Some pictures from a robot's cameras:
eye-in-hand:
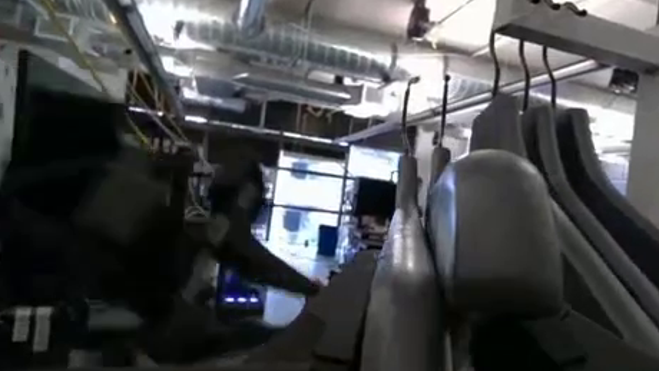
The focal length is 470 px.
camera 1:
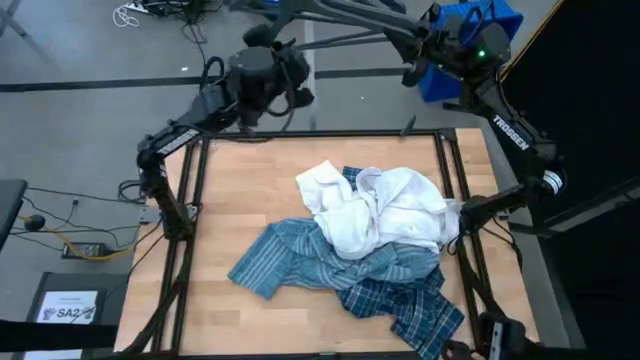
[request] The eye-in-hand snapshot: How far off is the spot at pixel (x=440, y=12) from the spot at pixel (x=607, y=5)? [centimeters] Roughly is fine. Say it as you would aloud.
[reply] one hundred twenty-three centimetres
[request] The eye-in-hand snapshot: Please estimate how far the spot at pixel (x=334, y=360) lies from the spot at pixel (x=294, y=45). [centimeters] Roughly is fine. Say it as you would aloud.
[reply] four hundred fourteen centimetres
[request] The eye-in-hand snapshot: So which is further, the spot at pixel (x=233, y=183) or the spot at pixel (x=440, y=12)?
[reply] the spot at pixel (x=440, y=12)
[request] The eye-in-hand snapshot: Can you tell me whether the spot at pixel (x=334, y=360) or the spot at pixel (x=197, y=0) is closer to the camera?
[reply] the spot at pixel (x=334, y=360)
